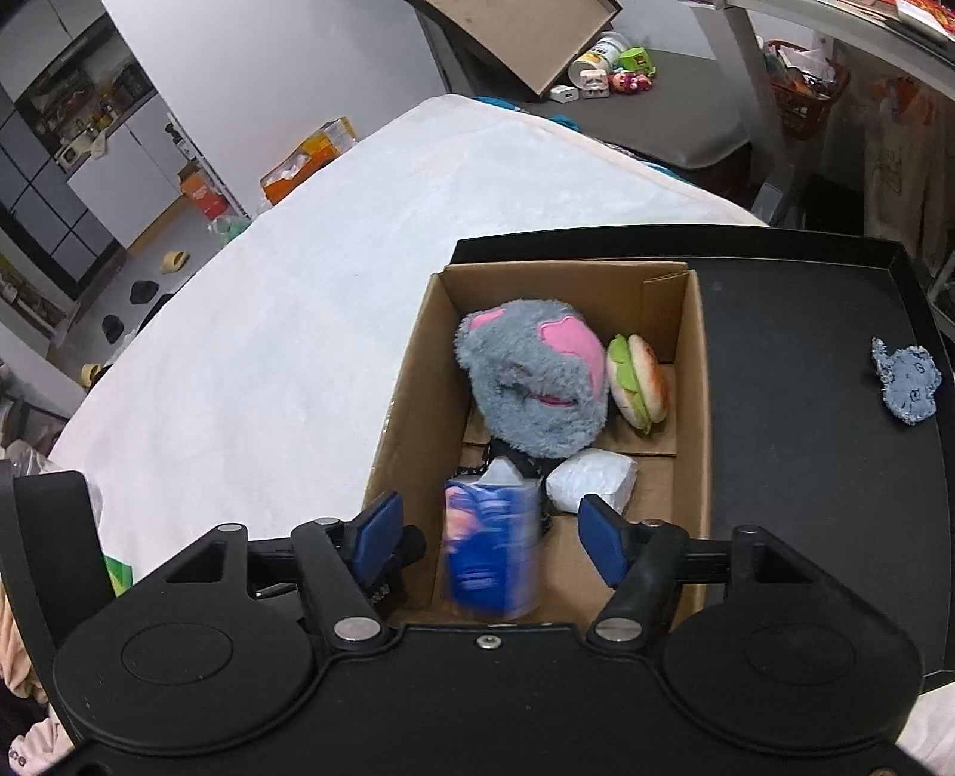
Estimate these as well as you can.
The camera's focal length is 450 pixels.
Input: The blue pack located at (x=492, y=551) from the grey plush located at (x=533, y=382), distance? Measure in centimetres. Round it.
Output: 9 centimetres
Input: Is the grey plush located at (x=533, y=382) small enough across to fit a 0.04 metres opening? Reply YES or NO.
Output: NO
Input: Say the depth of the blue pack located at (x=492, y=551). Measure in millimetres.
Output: 224 millimetres
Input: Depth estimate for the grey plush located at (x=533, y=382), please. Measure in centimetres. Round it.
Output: 23 centimetres
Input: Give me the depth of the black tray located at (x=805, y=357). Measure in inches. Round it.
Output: 11 inches
